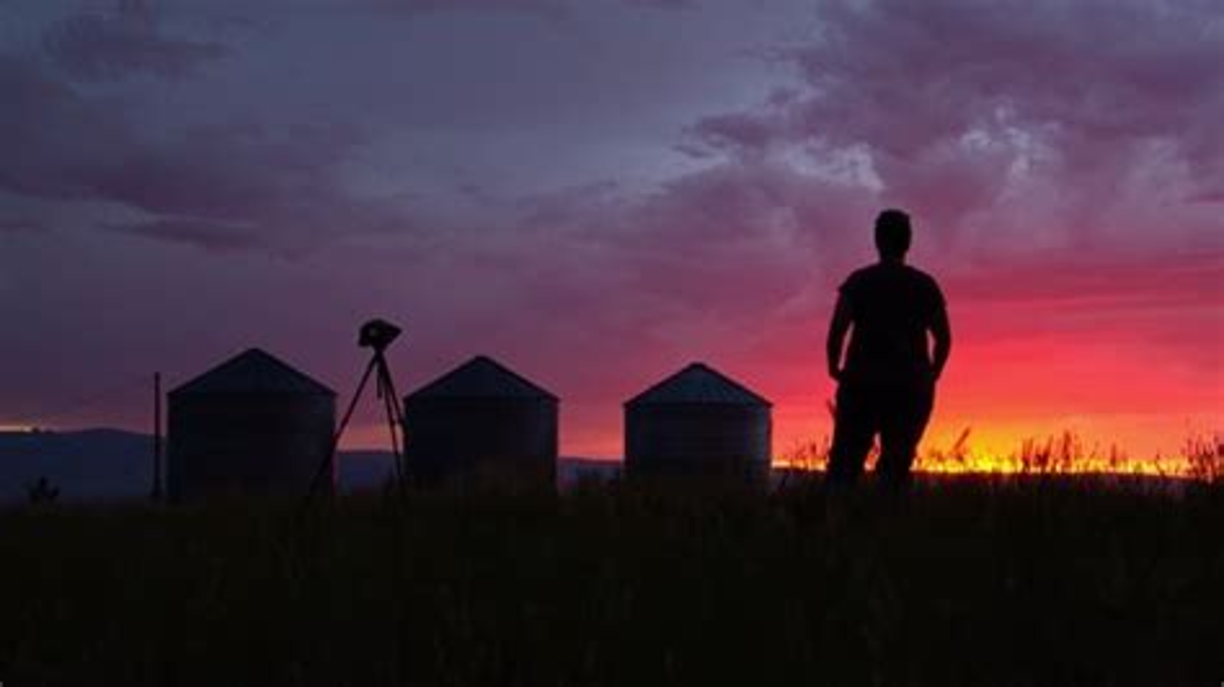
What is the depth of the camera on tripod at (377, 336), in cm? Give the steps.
Endpoints: (357, 333), (401, 333)
Physical span ≈ 33.6 cm
Apparent span = 401 − 357 = 44 px
Focal length ≈ 1630 px
Depth = focal length × physical span / apparent span = 1630 × 33.6 / 44 = 1244.7 cm
